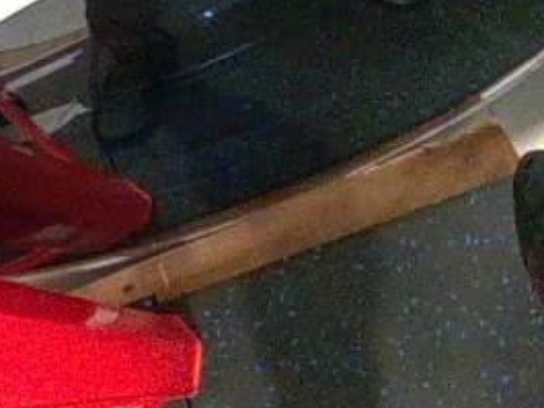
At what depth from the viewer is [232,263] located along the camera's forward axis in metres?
0.71

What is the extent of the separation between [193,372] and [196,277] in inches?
3.52

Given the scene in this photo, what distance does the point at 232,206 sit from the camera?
662mm

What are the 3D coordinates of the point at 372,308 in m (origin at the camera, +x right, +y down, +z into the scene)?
(0.076, 0.080, 0.687)

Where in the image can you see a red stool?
(31, 318)

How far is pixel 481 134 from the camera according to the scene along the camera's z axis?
74.5 cm

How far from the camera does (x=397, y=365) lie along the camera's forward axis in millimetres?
678

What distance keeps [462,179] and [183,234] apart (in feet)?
0.81

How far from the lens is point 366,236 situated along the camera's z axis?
2.295ft

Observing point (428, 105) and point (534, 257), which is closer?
point (534, 257)

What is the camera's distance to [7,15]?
0.697ft

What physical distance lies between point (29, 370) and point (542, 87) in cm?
62.7

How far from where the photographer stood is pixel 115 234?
0.62m

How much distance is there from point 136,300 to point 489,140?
1.090ft

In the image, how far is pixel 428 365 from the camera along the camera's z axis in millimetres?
678

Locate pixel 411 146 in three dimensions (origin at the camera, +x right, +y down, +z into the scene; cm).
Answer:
(11.1, -4.9, 69.3)

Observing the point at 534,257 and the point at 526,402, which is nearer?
the point at 534,257
